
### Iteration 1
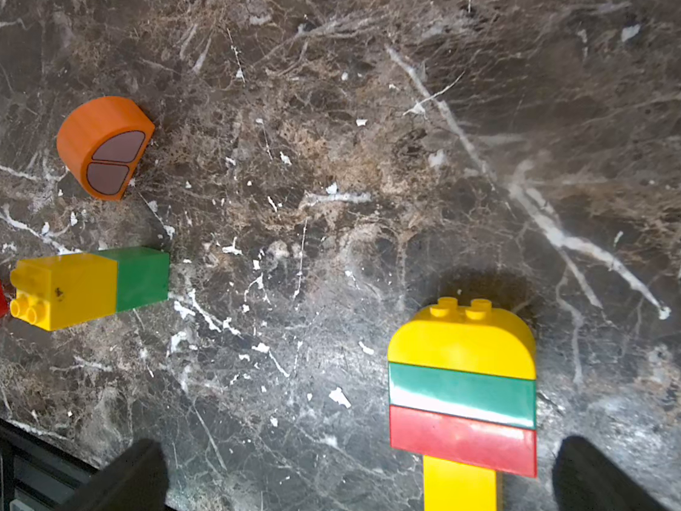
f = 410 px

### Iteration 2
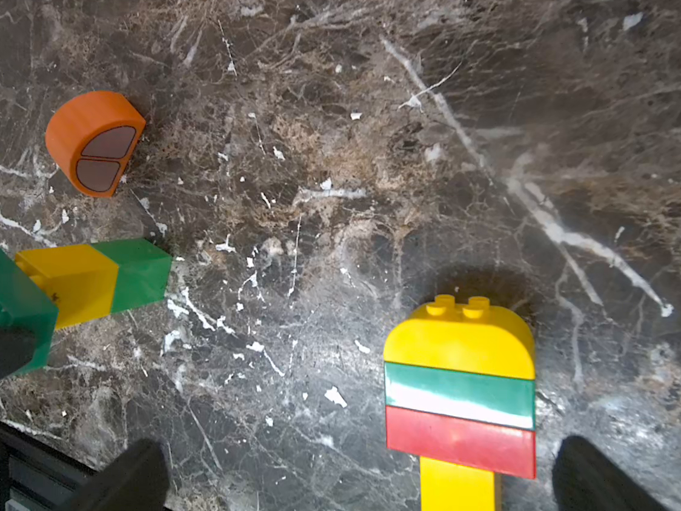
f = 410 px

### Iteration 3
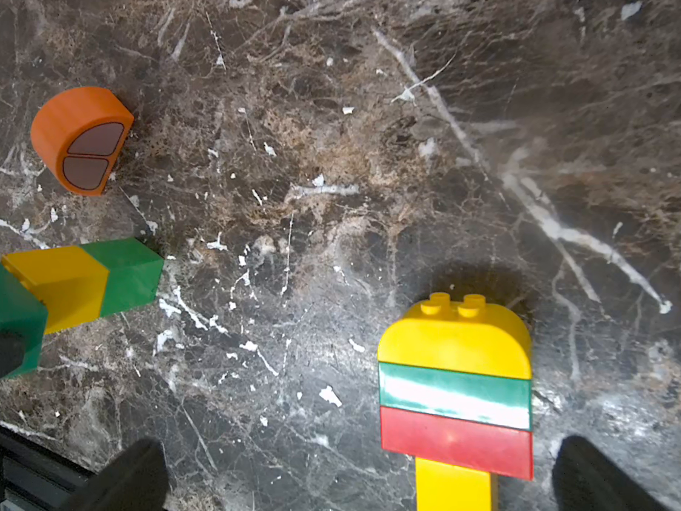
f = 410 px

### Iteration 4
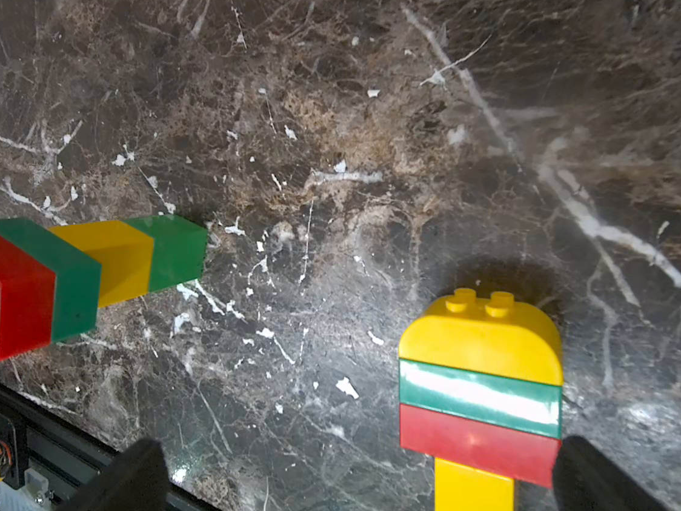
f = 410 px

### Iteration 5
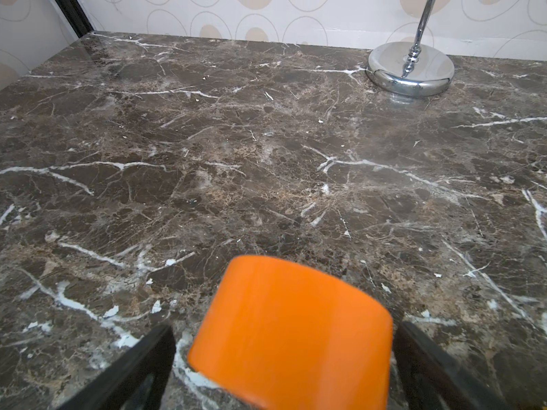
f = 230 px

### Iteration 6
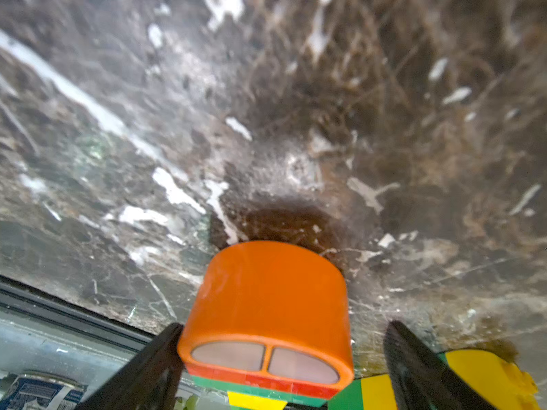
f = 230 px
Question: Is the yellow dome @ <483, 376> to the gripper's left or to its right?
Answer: Right.

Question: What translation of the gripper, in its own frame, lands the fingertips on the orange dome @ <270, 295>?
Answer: 0.5 centimetres left, 3.1 centimetres up and 0.9 centimetres back.

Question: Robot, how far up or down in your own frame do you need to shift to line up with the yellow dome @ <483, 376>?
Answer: 4.0 centimetres down.

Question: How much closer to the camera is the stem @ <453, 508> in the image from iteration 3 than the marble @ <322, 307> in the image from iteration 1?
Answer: 6.5 centimetres.

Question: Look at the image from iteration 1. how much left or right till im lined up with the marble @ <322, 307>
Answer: 2.4 centimetres left.

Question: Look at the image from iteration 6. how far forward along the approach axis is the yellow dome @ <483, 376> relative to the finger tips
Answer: 0.8 centimetres.

